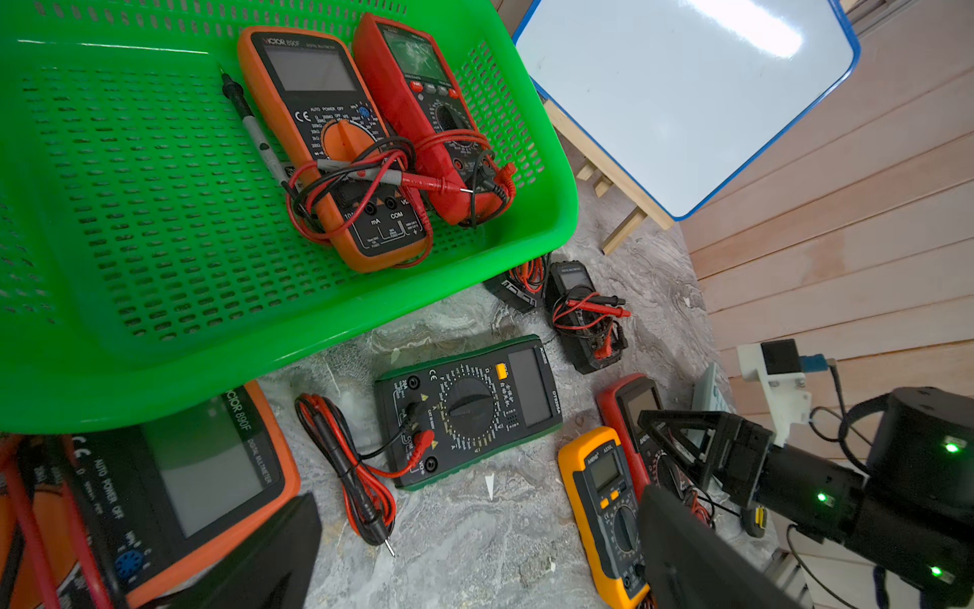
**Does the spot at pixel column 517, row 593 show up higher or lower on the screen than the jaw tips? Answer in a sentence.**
The spot at pixel column 517, row 593 is lower in the photo.

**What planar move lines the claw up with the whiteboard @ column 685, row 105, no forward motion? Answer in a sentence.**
For a straight-on approach to the whiteboard @ column 685, row 105, shift the end effector 21.4 centimetres to the right and 10.6 centimetres up.

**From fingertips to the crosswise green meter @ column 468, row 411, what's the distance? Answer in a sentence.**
From the fingertips, the distance to the crosswise green meter @ column 468, row 411 comes to 16.8 centimetres.

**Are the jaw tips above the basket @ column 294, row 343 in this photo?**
No.

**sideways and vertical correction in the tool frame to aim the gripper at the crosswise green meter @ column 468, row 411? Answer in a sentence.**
The sideways and vertical offset from the gripper's axis to the crosswise green meter @ column 468, row 411 is 0.8 centimetres to the left and 9.4 centimetres down.

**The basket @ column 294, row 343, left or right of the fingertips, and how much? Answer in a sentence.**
The side-to-side move that centers the gripper on the basket @ column 294, row 343 is 7.8 centimetres to the left.

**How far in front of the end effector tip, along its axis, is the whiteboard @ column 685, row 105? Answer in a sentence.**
Along the tool axis, the whiteboard @ column 685, row 105 sits beyond the tool tip by 34.2 centimetres.

